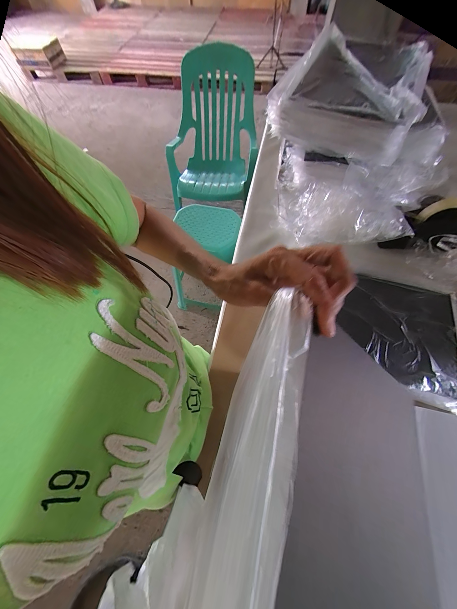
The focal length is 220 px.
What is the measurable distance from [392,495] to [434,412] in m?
0.157

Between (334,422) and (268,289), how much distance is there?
39.5cm

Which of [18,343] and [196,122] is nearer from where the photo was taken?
[18,343]

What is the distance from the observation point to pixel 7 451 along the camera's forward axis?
125mm

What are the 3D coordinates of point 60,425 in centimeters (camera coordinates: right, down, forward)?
(-11.3, 8.2, 15.0)

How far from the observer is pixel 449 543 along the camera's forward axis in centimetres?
32.9

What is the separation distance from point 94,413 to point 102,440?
0.022 m

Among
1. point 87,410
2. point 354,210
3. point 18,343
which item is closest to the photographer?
point 18,343

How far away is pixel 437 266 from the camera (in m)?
0.538

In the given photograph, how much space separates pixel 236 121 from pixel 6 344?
7.377ft

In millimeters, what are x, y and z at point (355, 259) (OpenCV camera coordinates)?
(320, -115, 562)

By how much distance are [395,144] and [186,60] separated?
2.019 metres

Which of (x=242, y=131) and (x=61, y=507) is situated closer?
(x=61, y=507)

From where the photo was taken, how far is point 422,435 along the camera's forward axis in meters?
0.391

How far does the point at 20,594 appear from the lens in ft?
0.436

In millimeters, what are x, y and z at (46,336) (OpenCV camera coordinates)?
(-116, 20, 142)

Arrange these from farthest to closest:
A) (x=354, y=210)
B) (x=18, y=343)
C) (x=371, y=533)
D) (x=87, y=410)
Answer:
(x=354, y=210) > (x=371, y=533) > (x=87, y=410) > (x=18, y=343)

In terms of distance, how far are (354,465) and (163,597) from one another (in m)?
0.364

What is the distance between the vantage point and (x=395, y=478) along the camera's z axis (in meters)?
0.379

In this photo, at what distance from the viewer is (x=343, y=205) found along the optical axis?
55.2cm

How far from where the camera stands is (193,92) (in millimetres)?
1712

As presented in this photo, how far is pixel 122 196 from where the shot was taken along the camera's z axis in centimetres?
25.2

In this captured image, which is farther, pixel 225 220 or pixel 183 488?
pixel 225 220
